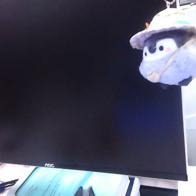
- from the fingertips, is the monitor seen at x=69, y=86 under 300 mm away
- Yes
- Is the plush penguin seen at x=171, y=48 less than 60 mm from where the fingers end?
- No
